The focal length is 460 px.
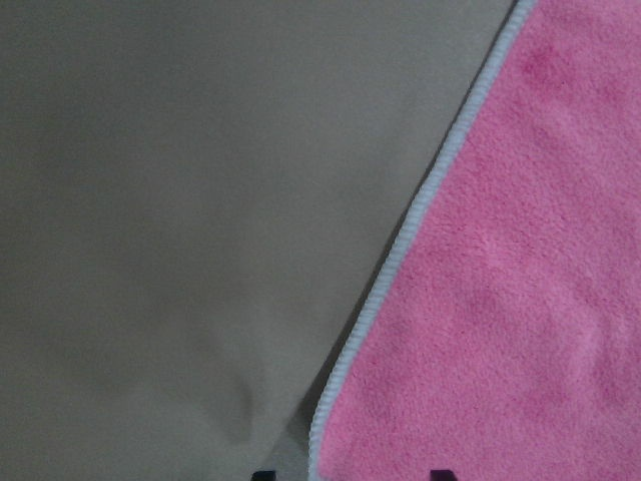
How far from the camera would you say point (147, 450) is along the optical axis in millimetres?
170

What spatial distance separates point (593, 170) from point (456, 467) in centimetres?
13.6

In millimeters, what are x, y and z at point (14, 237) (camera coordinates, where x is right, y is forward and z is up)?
(-102, 154, 2)

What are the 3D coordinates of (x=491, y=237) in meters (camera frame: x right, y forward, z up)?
(0.068, 0.185, 0.002)

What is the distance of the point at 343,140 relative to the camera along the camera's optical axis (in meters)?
0.173

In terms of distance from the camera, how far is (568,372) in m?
0.197

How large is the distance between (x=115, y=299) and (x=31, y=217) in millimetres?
38

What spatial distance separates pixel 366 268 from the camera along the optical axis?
18.0 centimetres

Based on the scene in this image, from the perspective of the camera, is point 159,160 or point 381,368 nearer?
point 159,160

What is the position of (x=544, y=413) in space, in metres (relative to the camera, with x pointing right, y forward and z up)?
(0.095, 0.197, -0.073)

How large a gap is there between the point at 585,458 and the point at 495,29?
0.186 metres

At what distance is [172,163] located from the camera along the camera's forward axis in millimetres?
162

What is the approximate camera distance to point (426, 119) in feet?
0.586

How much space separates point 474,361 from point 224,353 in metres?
0.099

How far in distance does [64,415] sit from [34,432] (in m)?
0.011

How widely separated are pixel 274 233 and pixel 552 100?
0.124m

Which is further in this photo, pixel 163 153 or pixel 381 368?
pixel 381 368

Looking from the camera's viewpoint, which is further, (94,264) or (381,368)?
(381,368)

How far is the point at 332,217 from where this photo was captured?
0.574 feet

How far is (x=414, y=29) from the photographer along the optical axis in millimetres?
174

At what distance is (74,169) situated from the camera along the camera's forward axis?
15.6 centimetres
